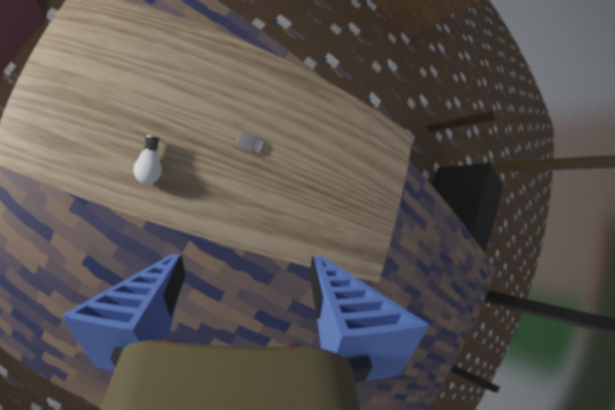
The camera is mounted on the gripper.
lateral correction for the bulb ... 4.4 inches to the left.
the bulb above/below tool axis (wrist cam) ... 0.4 inches up.
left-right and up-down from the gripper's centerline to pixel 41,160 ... 10.0 inches to the left and 1.0 inches up.
